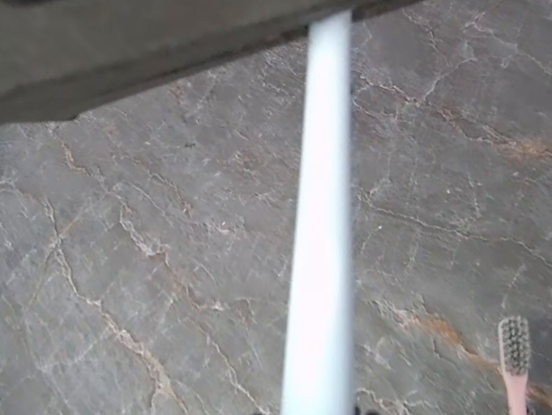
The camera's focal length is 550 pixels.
| the surface at (493, 335) depth value | 0.246 metres. |
| the surface at (401, 162) z-depth | 0.290 metres. |
| lens-to-surface at (486, 411) distance | 0.236 metres. |
| camera range to the surface at (19, 260) | 0.332 metres. |
| the surface at (50, 258) depth value | 0.326 metres. |
| the surface at (333, 412) camera depth | 0.089 metres. |
| the surface at (344, 406) camera distance | 0.090 metres. |
